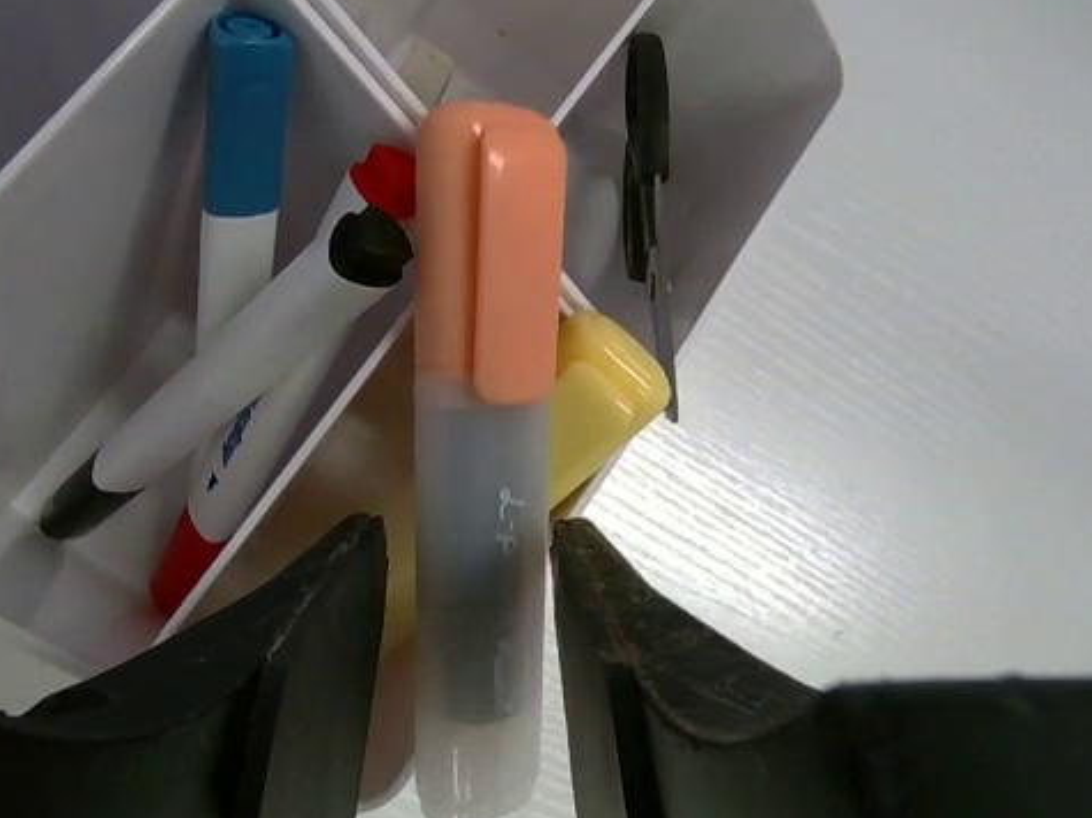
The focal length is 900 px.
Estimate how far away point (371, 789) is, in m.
0.154
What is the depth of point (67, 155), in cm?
12.0
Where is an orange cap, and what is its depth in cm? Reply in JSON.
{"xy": [490, 159], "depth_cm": 12.1}
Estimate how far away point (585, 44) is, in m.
0.228
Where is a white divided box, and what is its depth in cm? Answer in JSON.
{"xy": [37, 3], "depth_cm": 14.8}
